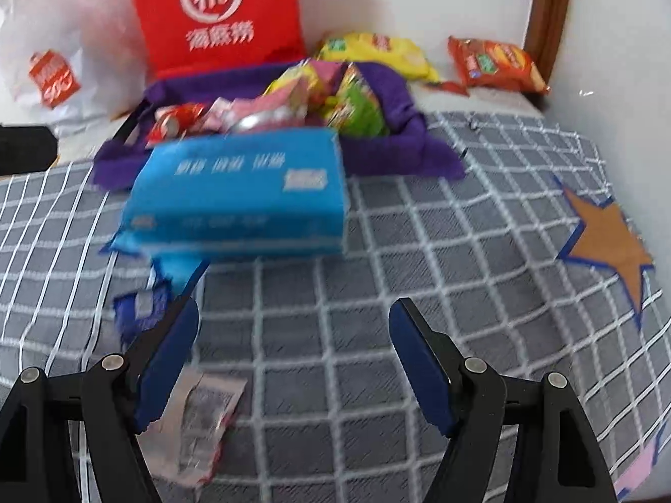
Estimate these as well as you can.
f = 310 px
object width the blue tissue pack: 9.3 centimetres.
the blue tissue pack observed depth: 19.1 centimetres.
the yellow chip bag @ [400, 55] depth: 39.7 centimetres.
